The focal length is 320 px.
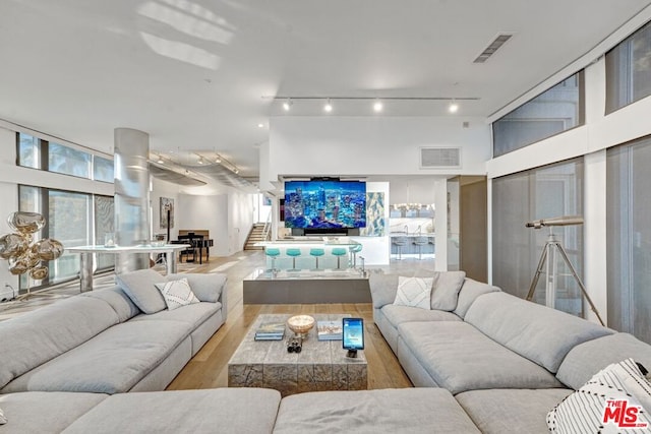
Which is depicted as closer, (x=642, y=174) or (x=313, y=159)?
(x=642, y=174)

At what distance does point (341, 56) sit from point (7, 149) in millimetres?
6579

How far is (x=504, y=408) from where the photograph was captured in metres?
1.74

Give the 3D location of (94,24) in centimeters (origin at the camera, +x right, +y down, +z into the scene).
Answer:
(-219, -182, 307)

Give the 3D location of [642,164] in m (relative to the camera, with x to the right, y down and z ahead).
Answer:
(3.13, -0.52, 3.19)

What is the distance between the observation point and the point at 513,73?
416 centimetres

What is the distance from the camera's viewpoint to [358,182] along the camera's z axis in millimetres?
6477

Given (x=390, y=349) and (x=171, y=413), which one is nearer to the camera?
(x=171, y=413)

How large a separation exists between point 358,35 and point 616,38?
263cm

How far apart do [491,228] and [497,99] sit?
2272 millimetres

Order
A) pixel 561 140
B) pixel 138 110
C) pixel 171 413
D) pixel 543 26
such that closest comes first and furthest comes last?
1. pixel 171 413
2. pixel 543 26
3. pixel 561 140
4. pixel 138 110

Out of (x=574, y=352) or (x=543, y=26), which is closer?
(x=574, y=352)

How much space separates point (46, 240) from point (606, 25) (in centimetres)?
879

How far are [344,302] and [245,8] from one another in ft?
14.3

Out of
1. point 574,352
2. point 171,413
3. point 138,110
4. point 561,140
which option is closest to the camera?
point 171,413

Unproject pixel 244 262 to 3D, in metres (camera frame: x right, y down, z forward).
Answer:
(-2.74, 1.55, 10.97)

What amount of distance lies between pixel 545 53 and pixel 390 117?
254 cm

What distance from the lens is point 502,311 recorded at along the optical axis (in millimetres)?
2803

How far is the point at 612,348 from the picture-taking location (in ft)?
6.15

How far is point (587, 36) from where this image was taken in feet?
10.9

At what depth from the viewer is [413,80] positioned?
4.33m

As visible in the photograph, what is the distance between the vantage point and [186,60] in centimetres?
374

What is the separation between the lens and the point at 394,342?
11.0 feet
